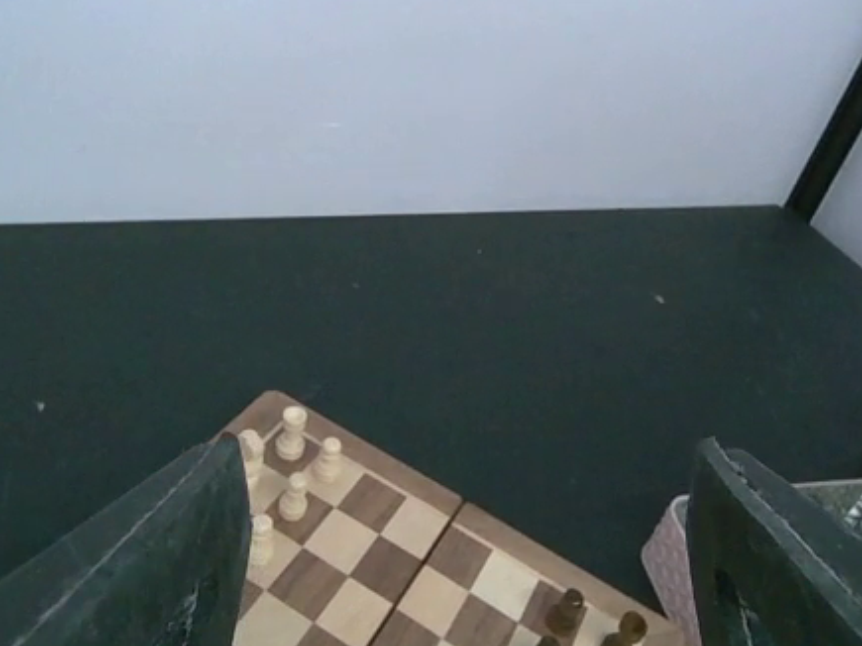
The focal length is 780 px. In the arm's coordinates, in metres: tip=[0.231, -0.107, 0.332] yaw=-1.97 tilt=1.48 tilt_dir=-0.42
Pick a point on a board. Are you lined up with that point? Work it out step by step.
Board: pixel (466, 623)
Spot straight below the gripper: below the image
Offset right in the image ~ 0.069 m
Offset up in the image ~ 0.169 m
Image right, in the arm's axes = (cos(yaw), sin(yaw)) = (cos(-1.97), sin(-1.97)) = (-0.389, -0.921)
Image up, in the arm's axes = (-sin(yaw), cos(yaw)) = (0.921, -0.389)
Move = offset right * image right + offset up * image up = 0.069 * (-0.389, -0.921) + 0.169 * (0.921, -0.389) = (0.129, -0.129) m
Target = tip + move = (0.231, -0.107) + (0.129, -0.129) = (0.360, -0.236) m
Length of the move = sqrt(0.129**2 + (-0.129)**2) = 0.182 m
Lined up (within 0.02 m)? 0.182 >= 0.02, so no
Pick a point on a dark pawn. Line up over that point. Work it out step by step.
Dark pawn: pixel (619, 643)
Spot straight below the gripper: below the image
Offset right in the image ~ 0.145 m
Offset up in the image ~ 0.162 m
Image right, in the arm's axes = (cos(yaw), sin(yaw)) = (cos(-1.97), sin(-1.97)) = (-0.389, -0.921)
Image up, in the arm's axes = (-sin(yaw), cos(yaw)) = (0.921, -0.389)
Move = offset right * image right + offset up * image up = 0.145 * (-0.389, -0.921) + 0.162 * (0.921, -0.389) = (0.093, -0.197) m
Target = tip + move = (0.231, -0.107) + (0.093, -0.197) = (0.324, -0.304) m
Length of the move = sqrt(0.093**2 + (-0.197)**2) = 0.218 m
Lined up before the move (within 0.02 m)? 0.218 >= 0.02, so no
